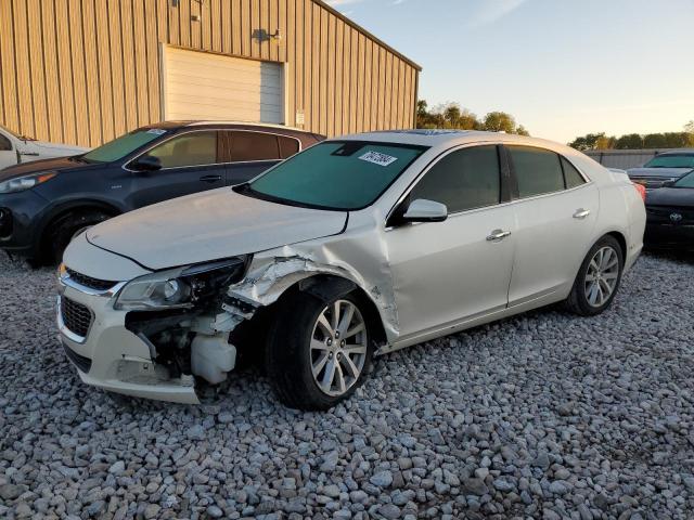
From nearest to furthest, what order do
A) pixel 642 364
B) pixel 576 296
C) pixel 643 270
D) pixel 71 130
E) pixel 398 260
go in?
pixel 398 260 < pixel 642 364 < pixel 576 296 < pixel 643 270 < pixel 71 130

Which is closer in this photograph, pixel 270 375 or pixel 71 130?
pixel 270 375

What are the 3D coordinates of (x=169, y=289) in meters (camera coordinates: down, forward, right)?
(0.15, 2.90, -0.88)

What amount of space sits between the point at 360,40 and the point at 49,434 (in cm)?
1375

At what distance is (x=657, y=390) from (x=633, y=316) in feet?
5.27

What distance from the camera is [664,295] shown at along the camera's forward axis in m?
5.97

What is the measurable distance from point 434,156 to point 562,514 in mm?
2233

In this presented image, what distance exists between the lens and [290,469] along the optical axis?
2.77 meters

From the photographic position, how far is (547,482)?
2.73 metres

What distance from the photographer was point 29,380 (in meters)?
3.54

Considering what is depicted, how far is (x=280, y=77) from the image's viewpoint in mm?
13773

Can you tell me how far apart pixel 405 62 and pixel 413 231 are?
13.6 m

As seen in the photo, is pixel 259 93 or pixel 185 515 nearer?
pixel 185 515

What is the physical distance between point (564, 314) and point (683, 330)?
939 millimetres

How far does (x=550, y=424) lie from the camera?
3.25 m

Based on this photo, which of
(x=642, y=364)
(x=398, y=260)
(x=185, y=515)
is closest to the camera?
(x=185, y=515)

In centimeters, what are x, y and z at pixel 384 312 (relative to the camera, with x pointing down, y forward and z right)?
(31, 343, 22)

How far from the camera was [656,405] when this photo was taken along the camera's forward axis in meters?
3.51

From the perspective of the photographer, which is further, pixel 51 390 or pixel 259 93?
pixel 259 93

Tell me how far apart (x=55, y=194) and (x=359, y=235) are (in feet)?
12.9

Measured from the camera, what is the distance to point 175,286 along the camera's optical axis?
9.53 ft

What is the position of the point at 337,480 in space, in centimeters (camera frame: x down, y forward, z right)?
(102, 271, -4)

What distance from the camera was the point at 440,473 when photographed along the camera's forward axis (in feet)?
9.06
